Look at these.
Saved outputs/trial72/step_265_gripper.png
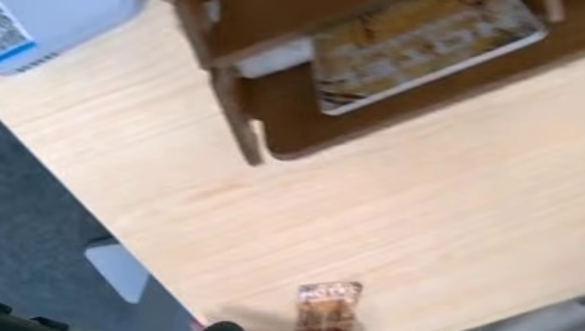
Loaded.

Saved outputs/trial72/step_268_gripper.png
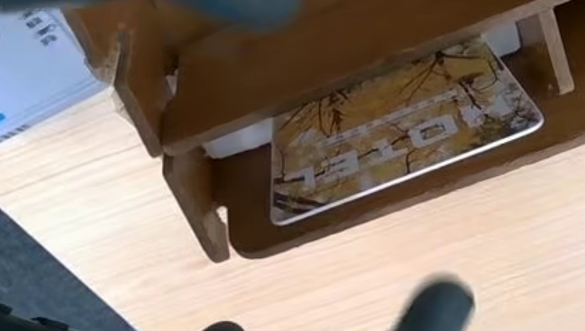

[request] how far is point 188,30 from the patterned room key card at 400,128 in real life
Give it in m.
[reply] I'd say 0.091 metres.
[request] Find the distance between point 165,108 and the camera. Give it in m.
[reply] The camera is 0.172 metres from point 165,108.
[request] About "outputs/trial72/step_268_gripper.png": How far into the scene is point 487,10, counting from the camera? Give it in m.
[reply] It's 0.149 metres away.
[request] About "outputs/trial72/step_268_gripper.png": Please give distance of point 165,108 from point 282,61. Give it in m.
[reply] My estimate is 0.035 metres.
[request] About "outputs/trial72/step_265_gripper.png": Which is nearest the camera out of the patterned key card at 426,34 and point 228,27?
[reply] The patterned key card at 426,34, by the look of it.
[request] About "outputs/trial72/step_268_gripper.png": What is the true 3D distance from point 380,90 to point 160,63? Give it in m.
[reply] My estimate is 0.070 metres.
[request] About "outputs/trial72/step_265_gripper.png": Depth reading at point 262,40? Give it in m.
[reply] Somewhere near 0.185 metres.
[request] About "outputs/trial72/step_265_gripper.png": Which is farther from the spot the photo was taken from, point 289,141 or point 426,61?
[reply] I'd go with point 289,141.
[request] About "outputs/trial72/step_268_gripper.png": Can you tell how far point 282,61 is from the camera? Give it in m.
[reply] It's roughly 0.168 metres from the lens.
